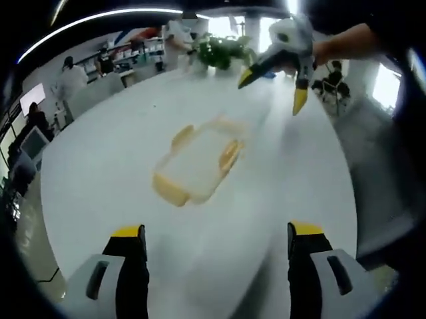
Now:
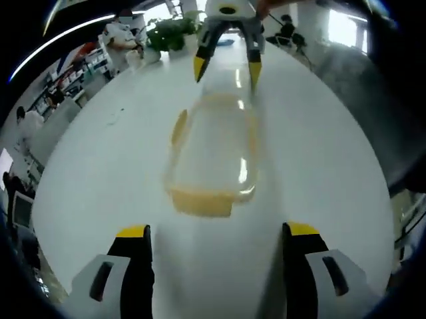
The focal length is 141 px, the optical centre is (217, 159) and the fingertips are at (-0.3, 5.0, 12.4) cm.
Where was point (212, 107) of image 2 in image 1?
[218, 130]
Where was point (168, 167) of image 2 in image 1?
[161, 160]
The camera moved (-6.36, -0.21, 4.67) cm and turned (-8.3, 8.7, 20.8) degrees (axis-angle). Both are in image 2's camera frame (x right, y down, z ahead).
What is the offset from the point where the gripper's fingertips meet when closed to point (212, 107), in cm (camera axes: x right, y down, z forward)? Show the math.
In image 1: (218, 130)
Lens distortion: small
Corrected for the turn = (218, 130) rotated by (8.3, -8.7, -20.8) degrees = (182, 113)
Disparity in x = 182 − 212 = -30 px
Pixels from centre = 182 − 217 = -35 px
Depth = (focal length × move right − pixels from centre × move ahead) / disparity = (141 × (-6.36) − (-35) × 4.67) / (-30) = (-896.76 − (-163.45)) / (-30) = -733.31 / (-30) = 24.4 cm
Right of the camera ≈ -0.9 cm
Down from the camera ≈ -9.3 cm
From the fingertips = (right, down, depth) − fingertips = (-0.9, -9.3, 24.4) − (-0.3, 5.0, 12.4) = (-0.6, -14.3, 12.0) cm
Between the fingers? no
